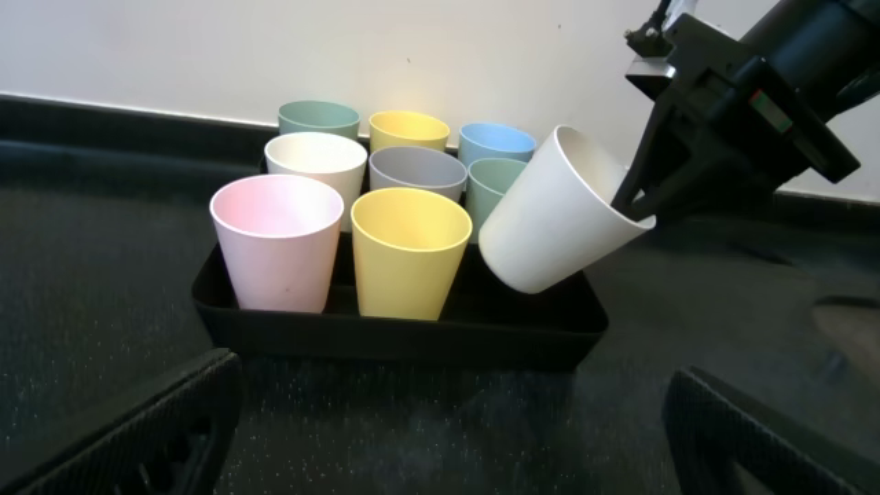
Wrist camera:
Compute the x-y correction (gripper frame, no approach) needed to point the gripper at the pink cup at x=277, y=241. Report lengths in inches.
Left: 3.6 inches, down: 1.1 inches.
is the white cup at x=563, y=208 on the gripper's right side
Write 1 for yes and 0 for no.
1
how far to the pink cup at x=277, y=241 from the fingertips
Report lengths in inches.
6.5 inches.
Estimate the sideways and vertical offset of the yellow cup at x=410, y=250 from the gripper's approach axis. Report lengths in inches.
Left: 0.8 inches, down: 1.4 inches.
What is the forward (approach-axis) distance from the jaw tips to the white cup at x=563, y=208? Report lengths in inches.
5.6 inches.
